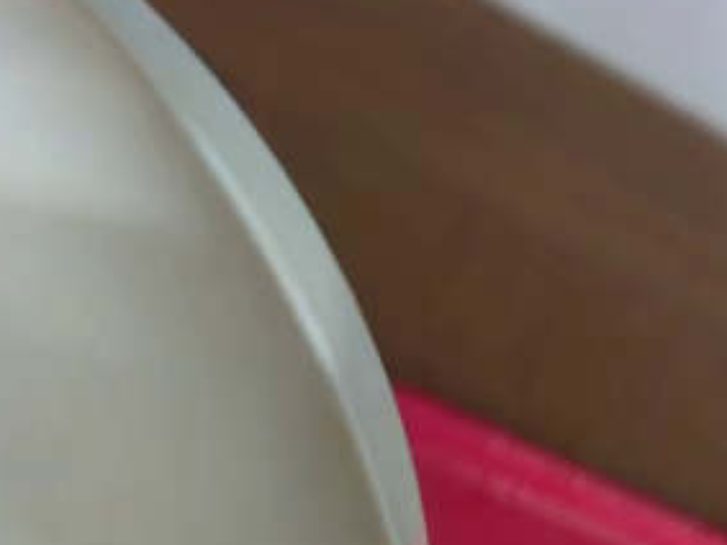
Can you tell me which is farther away, pixel (x=566, y=101) or pixel (x=353, y=263)?
pixel (x=566, y=101)
Check: pixel (x=566, y=376) nearer than 30 cm to camera?
no
is pixel (x=186, y=361) further away than 7 cm from cam
yes
What depth would a depth sensor at the camera report for pixel (x=574, y=242)?
around 44.4 cm
Need depth of pixel (x=607, y=394) from the camera.
around 40.3 cm
At what distance from the camera does pixel (x=116, y=538) appear?
around 12.1 cm
Estimate the true distance between pixel (x=186, y=361) and pixel (x=607, y=394).
around 33.6 cm
